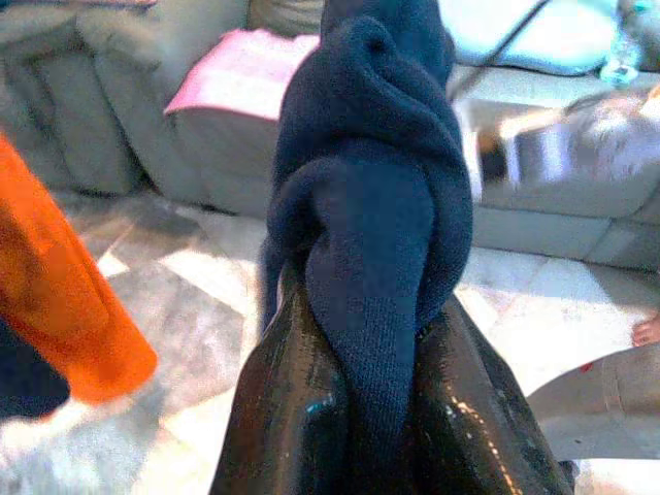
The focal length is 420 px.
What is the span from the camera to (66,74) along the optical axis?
96.7 centimetres

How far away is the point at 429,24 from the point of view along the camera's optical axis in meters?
0.092

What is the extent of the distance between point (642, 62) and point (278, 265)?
50.98 inches

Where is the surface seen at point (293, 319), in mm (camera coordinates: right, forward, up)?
(-6, 66, -12)

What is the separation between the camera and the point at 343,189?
68mm

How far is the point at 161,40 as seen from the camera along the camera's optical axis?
0.889m

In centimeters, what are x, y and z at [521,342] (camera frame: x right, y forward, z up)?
(46.8, 102.7, -23.9)

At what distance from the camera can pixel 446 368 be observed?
0.190ft

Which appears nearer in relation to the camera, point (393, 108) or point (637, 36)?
point (393, 108)

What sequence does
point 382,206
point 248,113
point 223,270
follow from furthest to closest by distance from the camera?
point 223,270 > point 248,113 > point 382,206

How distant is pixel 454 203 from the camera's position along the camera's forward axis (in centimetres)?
6.8

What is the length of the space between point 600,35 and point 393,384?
4.162ft

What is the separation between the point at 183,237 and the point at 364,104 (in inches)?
46.90

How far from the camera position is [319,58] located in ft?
0.261

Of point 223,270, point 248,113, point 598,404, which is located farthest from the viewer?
point 223,270

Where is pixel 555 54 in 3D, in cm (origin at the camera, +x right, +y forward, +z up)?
(55.4, 102.7, 48.1)

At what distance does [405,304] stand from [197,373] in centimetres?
96.5

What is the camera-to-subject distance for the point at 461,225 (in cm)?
6.8

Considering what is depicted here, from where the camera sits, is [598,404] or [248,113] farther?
[248,113]

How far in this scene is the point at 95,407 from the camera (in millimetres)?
870

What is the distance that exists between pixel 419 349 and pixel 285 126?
2.08 inches

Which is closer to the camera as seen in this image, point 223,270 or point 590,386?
point 590,386

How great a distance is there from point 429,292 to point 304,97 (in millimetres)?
45
